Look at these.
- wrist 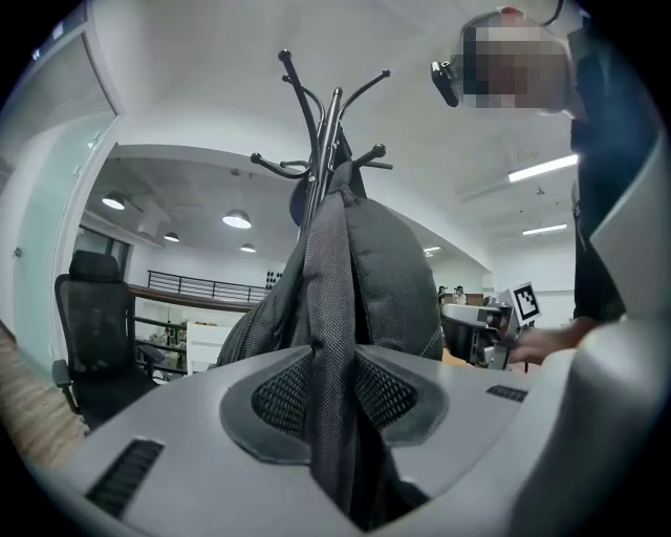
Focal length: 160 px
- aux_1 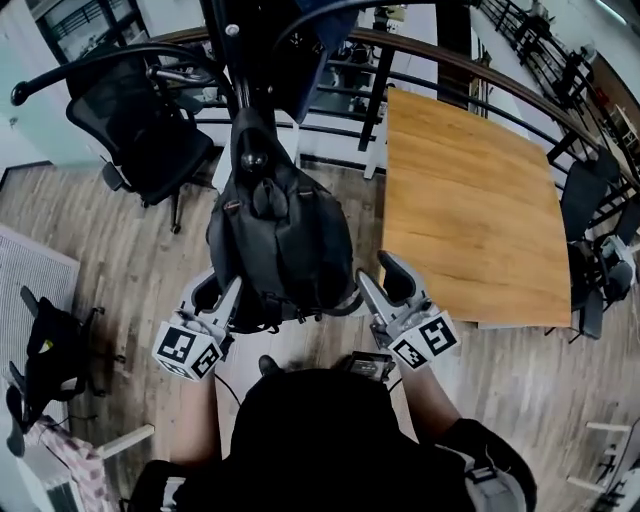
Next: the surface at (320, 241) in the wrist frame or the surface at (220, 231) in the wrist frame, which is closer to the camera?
the surface at (320, 241) in the wrist frame
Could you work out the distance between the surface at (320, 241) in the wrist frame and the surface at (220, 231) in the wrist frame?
about 537 centimeters
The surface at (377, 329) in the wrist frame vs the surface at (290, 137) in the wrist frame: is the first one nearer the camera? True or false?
true
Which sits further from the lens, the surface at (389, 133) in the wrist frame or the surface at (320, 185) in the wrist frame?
the surface at (389, 133) in the wrist frame
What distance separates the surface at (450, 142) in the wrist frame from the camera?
about 174 centimeters
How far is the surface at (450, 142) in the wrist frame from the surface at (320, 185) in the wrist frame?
about 302 centimeters
